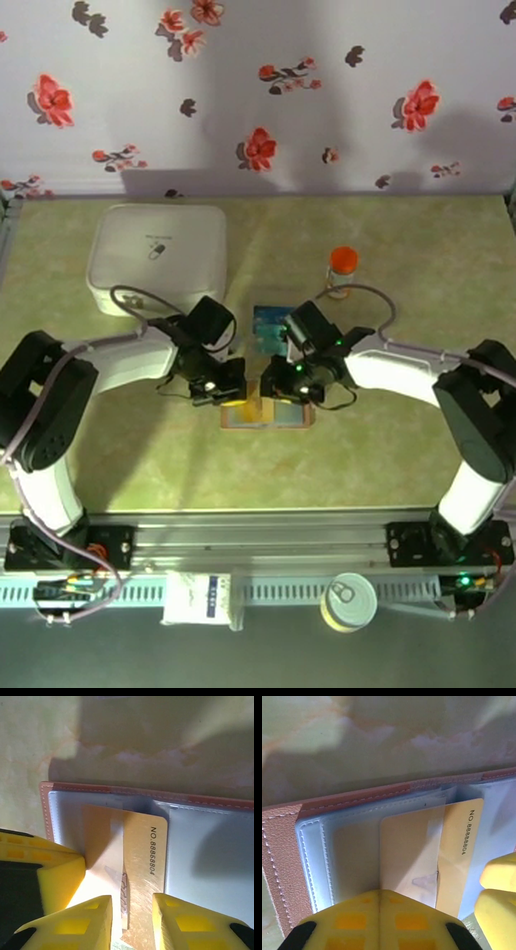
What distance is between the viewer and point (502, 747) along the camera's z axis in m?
0.11

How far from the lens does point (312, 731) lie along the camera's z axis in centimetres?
6.2

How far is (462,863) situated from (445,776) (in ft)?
0.16

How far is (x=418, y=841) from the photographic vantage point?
0.09 m

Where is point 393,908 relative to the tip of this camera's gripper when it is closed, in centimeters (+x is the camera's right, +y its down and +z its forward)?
(0.6, 0.0, -2.2)

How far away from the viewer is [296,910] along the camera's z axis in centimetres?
8.0

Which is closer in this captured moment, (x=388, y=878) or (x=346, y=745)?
(x=346, y=745)

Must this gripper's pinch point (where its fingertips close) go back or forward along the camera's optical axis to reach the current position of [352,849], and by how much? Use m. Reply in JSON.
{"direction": "back", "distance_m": 0.018}

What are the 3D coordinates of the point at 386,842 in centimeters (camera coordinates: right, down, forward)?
(-0.1, 0.8, 8.4)

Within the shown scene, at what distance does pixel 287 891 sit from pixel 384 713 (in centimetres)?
7.3

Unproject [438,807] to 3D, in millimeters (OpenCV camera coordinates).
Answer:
(21, -7, 90)

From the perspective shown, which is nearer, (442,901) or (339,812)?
(339,812)

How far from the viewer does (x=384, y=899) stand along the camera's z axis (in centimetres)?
8.0

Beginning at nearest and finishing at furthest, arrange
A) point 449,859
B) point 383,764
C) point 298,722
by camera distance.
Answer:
point 298,722
point 383,764
point 449,859

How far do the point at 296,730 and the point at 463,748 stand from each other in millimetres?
73

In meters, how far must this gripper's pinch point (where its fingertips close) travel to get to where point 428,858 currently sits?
0.03

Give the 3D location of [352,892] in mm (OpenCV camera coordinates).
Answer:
(-15, 29, 86)

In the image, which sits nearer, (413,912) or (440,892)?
(413,912)

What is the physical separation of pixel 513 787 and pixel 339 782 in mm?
93

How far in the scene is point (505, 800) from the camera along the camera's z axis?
11.5cm

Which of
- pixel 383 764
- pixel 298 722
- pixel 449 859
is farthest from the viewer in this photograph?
pixel 449 859

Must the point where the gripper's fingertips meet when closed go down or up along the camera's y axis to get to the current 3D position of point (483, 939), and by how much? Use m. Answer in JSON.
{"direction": "down", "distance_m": 0.093}

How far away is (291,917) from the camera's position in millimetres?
80

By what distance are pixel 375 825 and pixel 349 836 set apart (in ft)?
0.04

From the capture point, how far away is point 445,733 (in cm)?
8.9

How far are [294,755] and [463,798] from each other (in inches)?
3.04

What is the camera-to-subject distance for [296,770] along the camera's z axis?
64 millimetres
